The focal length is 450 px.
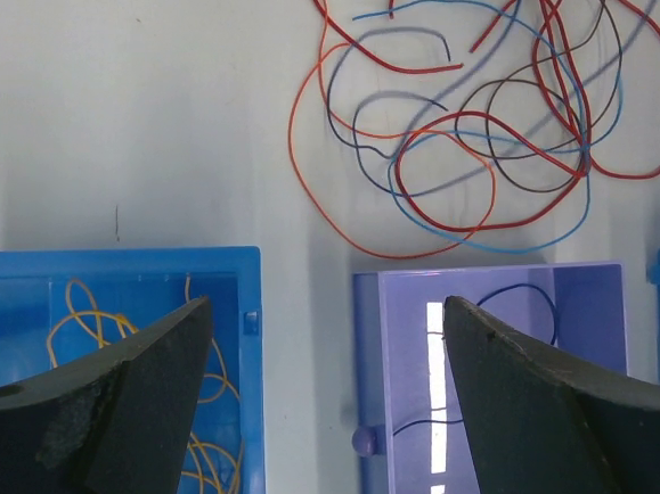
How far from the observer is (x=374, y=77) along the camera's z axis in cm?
34.3

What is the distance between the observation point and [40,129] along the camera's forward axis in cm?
30.0

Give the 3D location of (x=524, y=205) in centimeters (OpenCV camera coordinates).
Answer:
(15.7, -3.4, 35.8)

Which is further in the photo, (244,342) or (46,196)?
(46,196)

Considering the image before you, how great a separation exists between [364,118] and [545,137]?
153 mm

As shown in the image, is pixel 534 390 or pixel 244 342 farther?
pixel 244 342

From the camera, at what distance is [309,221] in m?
0.328

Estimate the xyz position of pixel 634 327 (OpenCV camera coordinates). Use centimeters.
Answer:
(25.6, 6.7, 36.8)

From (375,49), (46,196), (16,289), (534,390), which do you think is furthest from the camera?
(375,49)

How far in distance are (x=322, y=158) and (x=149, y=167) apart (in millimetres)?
122

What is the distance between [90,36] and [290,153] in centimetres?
15.8

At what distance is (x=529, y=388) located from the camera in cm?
8.5

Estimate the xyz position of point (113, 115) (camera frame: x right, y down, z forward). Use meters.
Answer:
(-0.150, -0.091, 0.309)

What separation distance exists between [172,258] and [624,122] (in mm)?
384

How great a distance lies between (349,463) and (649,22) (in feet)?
1.469

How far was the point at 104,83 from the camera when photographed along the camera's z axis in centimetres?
30.9

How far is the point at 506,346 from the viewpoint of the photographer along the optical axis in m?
0.098

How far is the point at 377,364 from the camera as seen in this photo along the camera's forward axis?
10.56 inches

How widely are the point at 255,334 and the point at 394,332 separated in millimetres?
148

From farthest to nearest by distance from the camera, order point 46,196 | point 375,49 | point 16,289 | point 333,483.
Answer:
1. point 375,49
2. point 333,483
3. point 46,196
4. point 16,289

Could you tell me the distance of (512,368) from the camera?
93 millimetres

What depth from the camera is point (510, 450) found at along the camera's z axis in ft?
0.312

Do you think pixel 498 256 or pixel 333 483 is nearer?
pixel 333 483
